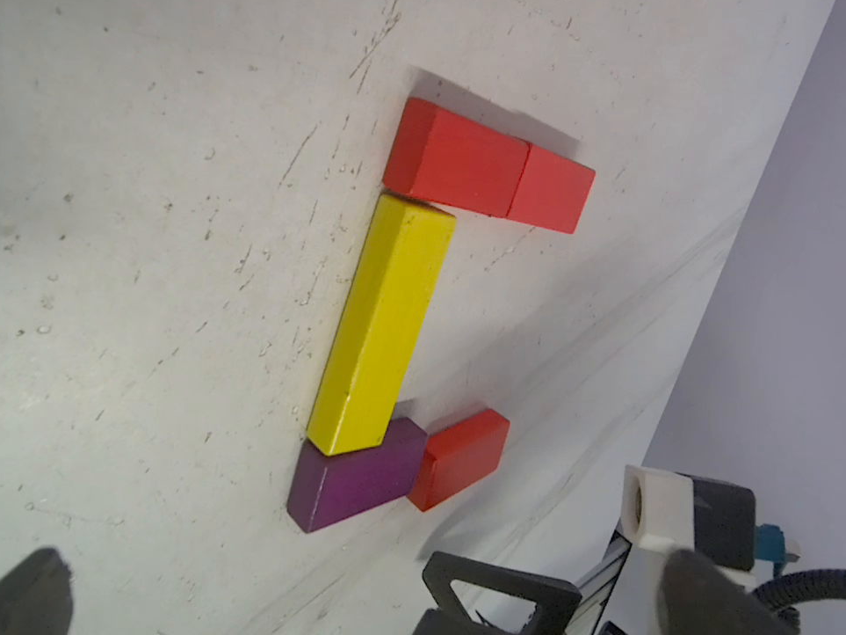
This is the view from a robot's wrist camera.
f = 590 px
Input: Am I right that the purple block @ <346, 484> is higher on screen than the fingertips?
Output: Yes.
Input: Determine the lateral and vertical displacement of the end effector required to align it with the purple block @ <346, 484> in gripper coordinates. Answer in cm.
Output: Go 0.9 cm to the left and 8.8 cm down.
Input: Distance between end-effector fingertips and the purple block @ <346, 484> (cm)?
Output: My estimate: 13.4 cm.
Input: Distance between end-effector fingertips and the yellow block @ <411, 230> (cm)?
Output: My estimate: 11.9 cm.
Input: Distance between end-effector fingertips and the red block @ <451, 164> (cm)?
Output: My estimate: 13.3 cm.
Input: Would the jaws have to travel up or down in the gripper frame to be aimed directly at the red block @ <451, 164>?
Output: In gripper coordinates, the vertical direction toward the red block @ <451, 164> is up.
